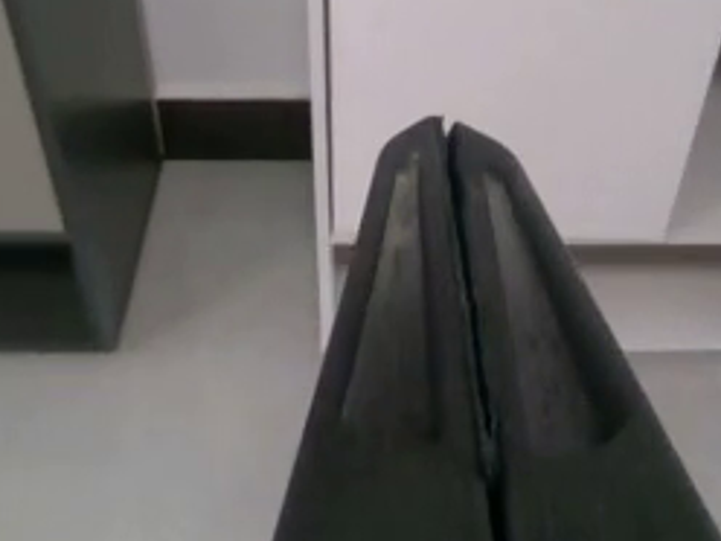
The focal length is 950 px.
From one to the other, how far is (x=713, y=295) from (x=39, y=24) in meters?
0.559

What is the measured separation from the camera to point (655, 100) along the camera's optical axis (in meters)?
0.595

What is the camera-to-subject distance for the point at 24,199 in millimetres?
667

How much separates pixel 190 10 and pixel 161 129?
0.134 m

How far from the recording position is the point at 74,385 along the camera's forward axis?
2.516ft

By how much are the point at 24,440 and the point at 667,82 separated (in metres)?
0.535

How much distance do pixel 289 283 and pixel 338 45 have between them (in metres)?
0.302

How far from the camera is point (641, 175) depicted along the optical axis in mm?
640

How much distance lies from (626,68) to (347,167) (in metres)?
0.193

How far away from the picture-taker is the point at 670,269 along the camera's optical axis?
2.637 ft

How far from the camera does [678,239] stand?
68.8 centimetres

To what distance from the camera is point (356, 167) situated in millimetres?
634

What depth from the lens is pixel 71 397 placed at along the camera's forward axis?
76.0 centimetres

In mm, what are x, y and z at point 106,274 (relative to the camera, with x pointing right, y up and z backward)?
(-202, -3, -757)

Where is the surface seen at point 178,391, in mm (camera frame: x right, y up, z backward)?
(-144, -96, -764)

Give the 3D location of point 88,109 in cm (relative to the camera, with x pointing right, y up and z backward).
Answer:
(-20.2, 12.1, -69.8)

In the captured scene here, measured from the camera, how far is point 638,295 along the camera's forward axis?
0.790 meters
